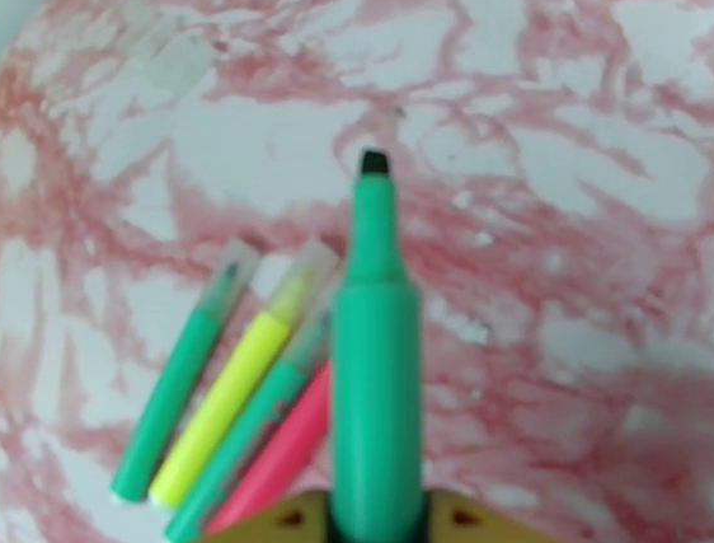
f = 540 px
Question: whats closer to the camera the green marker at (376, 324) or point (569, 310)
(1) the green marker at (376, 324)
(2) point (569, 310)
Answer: 1

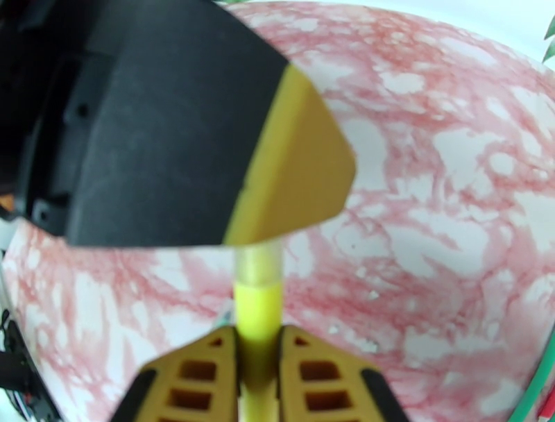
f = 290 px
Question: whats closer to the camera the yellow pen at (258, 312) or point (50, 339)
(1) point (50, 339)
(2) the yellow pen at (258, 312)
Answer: 2

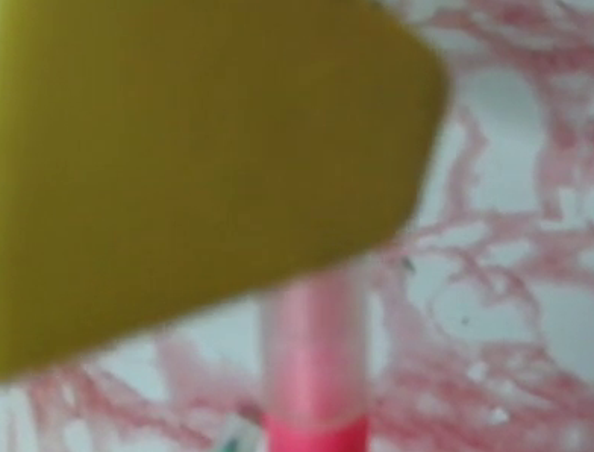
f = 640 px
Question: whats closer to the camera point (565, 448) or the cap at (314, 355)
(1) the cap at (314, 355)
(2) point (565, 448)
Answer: 1

